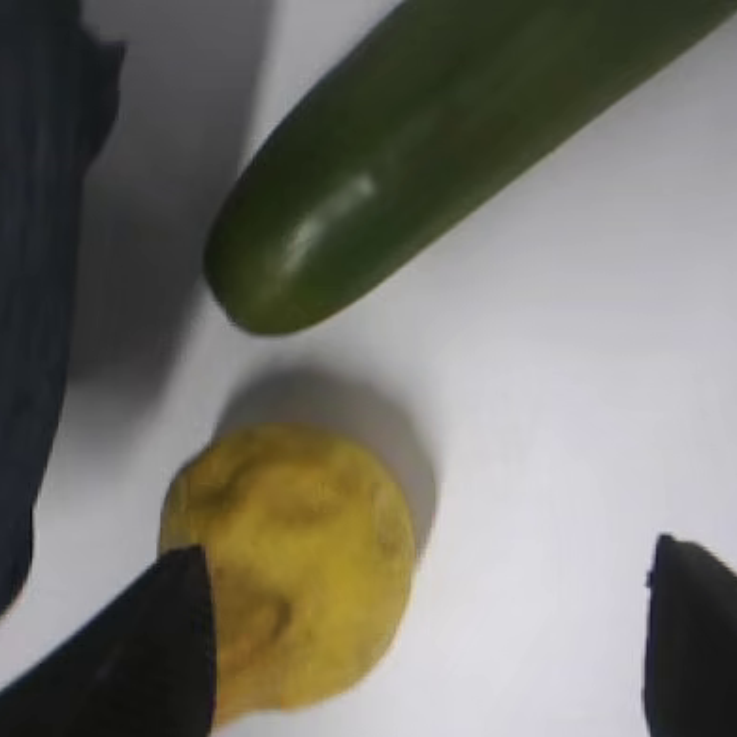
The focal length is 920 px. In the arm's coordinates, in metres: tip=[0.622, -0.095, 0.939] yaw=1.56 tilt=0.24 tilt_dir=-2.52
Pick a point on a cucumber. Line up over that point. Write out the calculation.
Cucumber: at (458, 93)
Going straight down, the gripper lands at: (494, 385)
Offset right in the picture ~ -0.008 m
Offset up in the picture ~ 0.078 m
Picture right, in the arm's axes = (cos(yaw), sin(yaw)) = (cos(1.56), sin(1.56)) = (0.011, 1.000)
Picture up, in the arm's axes = (-sin(yaw), cos(yaw)) = (-1.000, 0.011)
Move = offset right * picture right + offset up * picture up = -0.008 * (0.011, 1.000) + 0.078 * (-1.000, 0.011) = (-0.078, -0.007) m
Target = tip + move = (0.622, -0.095) + (-0.078, -0.007) = (0.544, -0.102) m
Length of the move = sqrt((-0.078)**2 + (-0.007)**2) = 0.078 m
Already lined up (within 0.02 m)? 0.078 >= 0.02, so no
